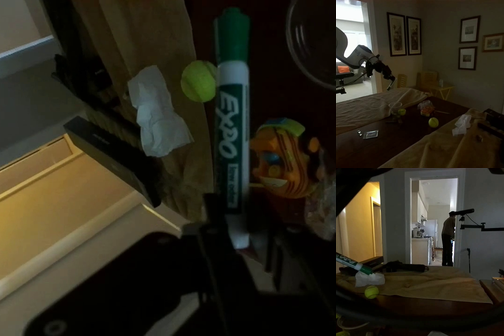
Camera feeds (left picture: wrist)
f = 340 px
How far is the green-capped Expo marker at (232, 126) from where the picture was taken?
Roughly 15.7 cm
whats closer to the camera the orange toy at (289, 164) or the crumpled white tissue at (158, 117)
The orange toy
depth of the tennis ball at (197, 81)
Roughly 51.0 cm
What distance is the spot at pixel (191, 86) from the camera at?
Roughly 51.9 cm
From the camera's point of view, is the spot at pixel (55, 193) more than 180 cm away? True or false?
True
